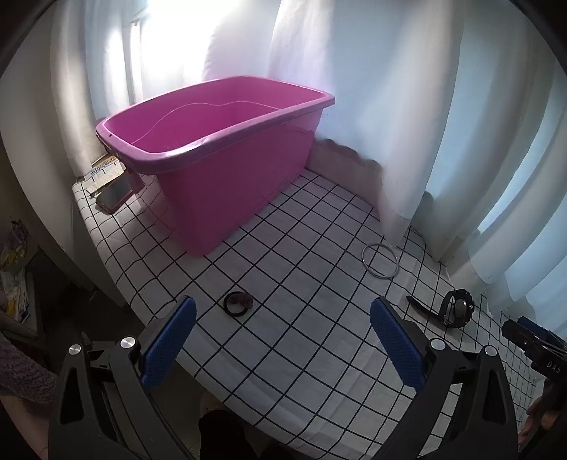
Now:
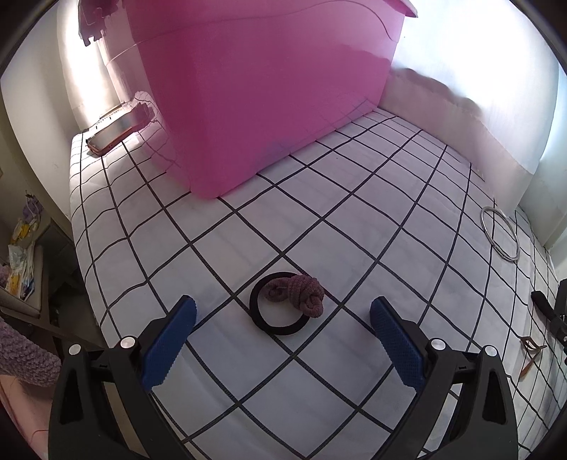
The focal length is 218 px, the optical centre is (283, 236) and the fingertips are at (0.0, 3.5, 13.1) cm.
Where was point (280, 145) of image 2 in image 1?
[234, 221]
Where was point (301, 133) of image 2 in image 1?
[246, 210]
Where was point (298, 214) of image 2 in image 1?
[242, 263]
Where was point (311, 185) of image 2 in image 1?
[249, 246]
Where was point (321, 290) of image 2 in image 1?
[251, 297]
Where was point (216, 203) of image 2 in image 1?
[202, 258]
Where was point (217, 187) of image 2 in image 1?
[202, 250]
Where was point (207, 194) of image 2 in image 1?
[197, 254]
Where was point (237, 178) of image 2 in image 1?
[212, 245]
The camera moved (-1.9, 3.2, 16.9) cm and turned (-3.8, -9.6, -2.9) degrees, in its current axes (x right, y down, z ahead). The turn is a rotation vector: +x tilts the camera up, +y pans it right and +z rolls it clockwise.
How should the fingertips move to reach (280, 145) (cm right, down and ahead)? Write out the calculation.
Match in image 1: (234, 221)
Lens distortion: too large to triangulate
Depth by eye ≈ 16.7 cm
Right of the camera ≈ -0.3 cm
Down from the camera ≈ -7.4 cm
Offset = (right, down, depth) − fingertips = (-0.3, -7.4, 16.7) − (0.0, 3.5, 13.1) = (-0.3, -10.9, 3.6) cm
If I closed now, would that point be between the fingertips? no
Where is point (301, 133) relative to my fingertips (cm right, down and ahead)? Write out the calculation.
Match in image 1: (246, 210)
Lens distortion: too large to triangulate
Depth by eye ≈ 17.5 cm
Right of the camera ≈ 1.5 cm
Down from the camera ≈ -9.0 cm
Offset = (right, down, depth) − fingertips = (1.5, -9.0, 17.5) − (0.0, 3.5, 13.1) = (1.5, -12.5, 4.4) cm
If I closed now, would that point be between the fingertips? no
